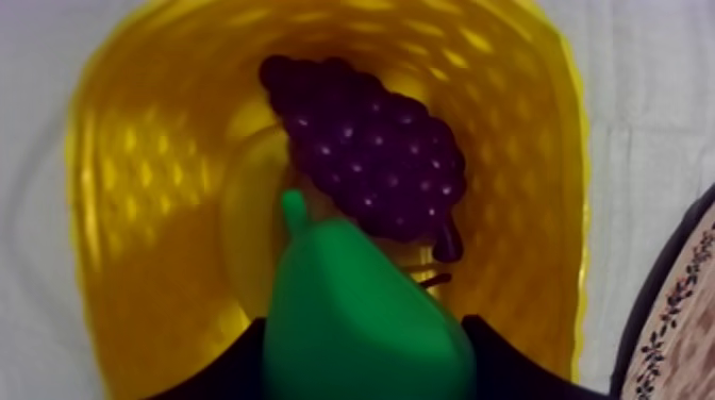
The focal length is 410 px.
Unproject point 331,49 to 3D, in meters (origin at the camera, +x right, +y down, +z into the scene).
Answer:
(-0.013, -0.078, 0.197)

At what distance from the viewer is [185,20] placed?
142 mm

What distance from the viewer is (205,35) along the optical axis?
157 millimetres

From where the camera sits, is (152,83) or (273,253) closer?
(152,83)

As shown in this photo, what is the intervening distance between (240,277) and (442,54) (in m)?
0.160

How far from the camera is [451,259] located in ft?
0.682

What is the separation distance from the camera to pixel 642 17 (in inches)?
8.71

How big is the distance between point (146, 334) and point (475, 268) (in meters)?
0.164

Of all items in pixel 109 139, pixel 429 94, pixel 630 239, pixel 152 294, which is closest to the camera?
pixel 109 139

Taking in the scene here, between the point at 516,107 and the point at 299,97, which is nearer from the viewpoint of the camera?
the point at 516,107

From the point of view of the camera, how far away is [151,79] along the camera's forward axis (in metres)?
0.157

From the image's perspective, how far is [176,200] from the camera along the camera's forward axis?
196 mm

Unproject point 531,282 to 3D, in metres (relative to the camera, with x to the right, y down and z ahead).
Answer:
(0.075, 0.034, 0.164)

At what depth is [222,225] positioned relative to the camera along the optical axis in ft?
0.739

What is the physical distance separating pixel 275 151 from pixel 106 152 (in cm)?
9.5

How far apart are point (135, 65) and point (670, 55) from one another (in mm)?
336

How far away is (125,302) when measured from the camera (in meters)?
0.154

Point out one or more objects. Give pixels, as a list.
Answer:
- pear (356, 304)
